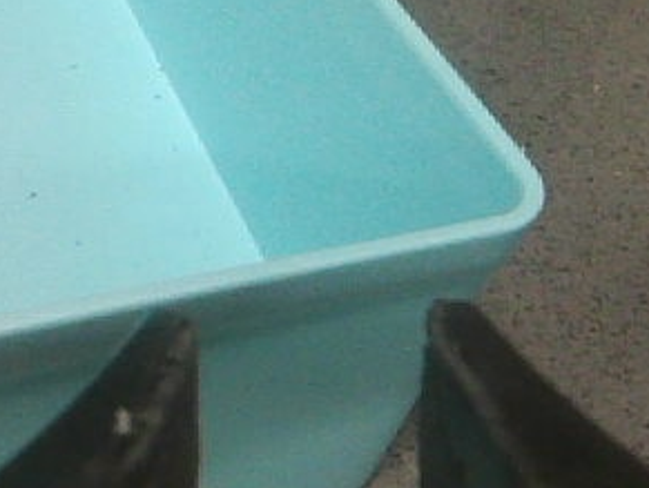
The z-distance from the camera to the spot at [7, 275] is 296 mm.
The spot at [68, 116] appears at a camera distance of 345 mm.
Looking at the spot at [357, 266] and the spot at [632, 168], the one further back is the spot at [632, 168].
